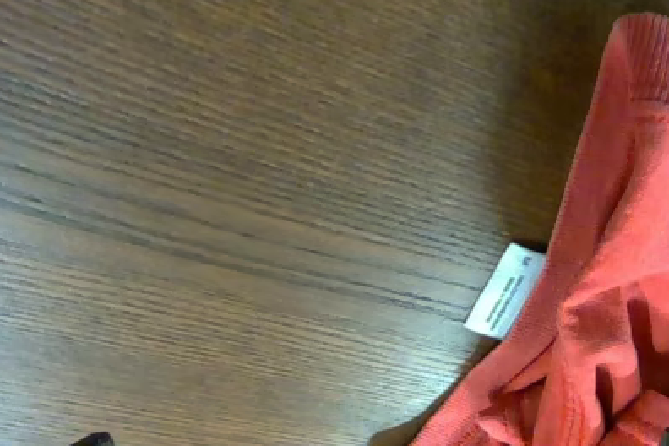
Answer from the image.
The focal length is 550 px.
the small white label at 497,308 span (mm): 33
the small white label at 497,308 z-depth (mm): 183
